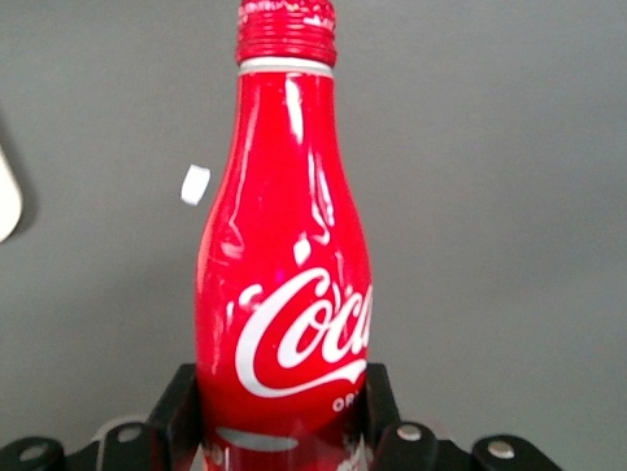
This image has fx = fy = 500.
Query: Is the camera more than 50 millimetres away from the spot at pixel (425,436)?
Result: Yes.
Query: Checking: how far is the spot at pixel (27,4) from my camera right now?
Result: It's 382 millimetres away.
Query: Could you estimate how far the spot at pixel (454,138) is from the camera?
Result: Approximately 446 millimetres.
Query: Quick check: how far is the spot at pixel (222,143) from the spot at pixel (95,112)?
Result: Around 107 millimetres, point to point.
